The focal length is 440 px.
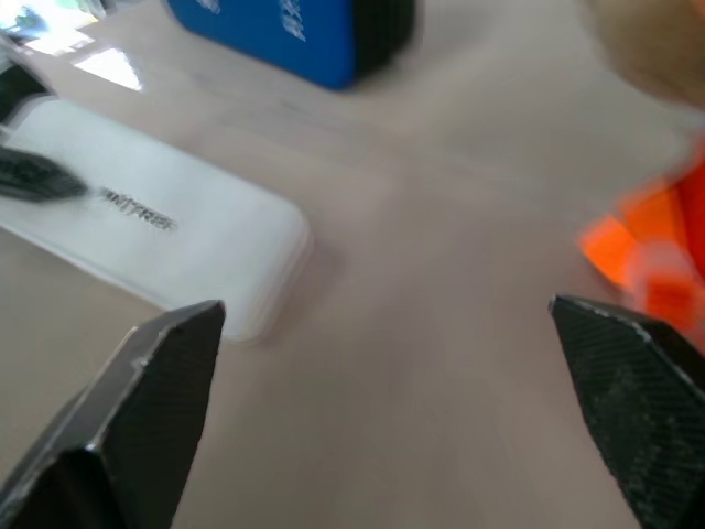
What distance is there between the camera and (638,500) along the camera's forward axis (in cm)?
6.9

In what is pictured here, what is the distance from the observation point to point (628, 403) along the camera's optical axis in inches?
2.84

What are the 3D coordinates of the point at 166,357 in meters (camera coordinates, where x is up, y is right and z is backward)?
(-0.015, -0.029, -0.071)

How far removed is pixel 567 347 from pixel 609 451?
0.022 meters

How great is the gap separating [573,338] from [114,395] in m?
0.086

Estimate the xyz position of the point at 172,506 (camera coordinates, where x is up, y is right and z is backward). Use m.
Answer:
(-0.040, -0.028, -0.070)

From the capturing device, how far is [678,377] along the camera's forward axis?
6.2 cm

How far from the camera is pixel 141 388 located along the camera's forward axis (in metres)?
0.063

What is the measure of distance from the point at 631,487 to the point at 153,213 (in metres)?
0.223

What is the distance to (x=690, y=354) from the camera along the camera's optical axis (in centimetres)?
6.6

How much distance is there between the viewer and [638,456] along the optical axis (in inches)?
2.74

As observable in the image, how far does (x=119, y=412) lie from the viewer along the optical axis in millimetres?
58

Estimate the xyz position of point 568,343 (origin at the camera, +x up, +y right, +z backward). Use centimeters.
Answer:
(-1.7, 4.8, -9.3)

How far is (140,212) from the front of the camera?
226mm

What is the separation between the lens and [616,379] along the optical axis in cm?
7.6
